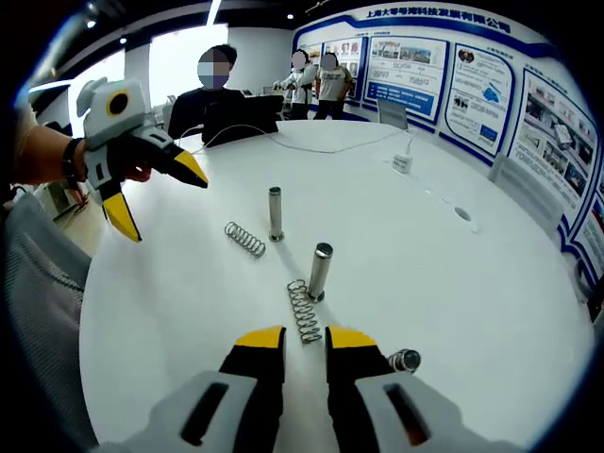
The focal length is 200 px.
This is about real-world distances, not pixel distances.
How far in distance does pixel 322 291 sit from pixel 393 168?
35.0 cm

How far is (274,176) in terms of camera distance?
316 millimetres

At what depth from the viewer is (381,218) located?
0.821 feet

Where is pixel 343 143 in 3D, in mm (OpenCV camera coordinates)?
(100, -242, 491)

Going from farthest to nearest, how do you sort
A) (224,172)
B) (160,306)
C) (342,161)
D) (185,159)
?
1. (342,161)
2. (224,172)
3. (185,159)
4. (160,306)

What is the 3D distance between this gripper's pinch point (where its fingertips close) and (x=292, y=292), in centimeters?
4.1

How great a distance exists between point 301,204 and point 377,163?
0.249m

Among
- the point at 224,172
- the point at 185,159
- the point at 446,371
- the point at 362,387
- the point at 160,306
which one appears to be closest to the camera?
the point at 362,387

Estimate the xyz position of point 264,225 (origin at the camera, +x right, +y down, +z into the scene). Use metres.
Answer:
(-0.047, -0.010, 0.224)

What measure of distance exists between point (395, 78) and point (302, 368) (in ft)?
8.957

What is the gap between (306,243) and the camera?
0.676 ft

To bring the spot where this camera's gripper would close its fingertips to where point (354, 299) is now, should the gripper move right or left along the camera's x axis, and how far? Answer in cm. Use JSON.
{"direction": "right", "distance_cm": 3.7}

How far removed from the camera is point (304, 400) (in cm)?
9.7

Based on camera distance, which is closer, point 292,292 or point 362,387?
point 362,387

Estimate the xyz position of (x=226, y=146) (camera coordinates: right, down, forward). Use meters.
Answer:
(-0.198, -0.218, 0.437)

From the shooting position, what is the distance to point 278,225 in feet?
0.640

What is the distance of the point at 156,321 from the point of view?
0.399 ft

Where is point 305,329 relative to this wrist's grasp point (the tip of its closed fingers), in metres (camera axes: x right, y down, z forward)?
(-0.005, 0.011, 0.013)

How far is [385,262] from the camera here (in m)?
0.194

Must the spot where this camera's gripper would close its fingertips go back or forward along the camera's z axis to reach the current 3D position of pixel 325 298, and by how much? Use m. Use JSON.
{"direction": "forward", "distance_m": 0.034}

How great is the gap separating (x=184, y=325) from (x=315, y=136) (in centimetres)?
55.1

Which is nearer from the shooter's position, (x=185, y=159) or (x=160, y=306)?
(x=160, y=306)

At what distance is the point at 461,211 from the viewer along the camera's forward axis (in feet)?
0.973

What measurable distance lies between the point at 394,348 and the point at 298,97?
8.590 feet

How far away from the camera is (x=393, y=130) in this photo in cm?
80.7

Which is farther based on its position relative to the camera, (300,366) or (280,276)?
(280,276)

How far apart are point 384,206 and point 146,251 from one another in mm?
322
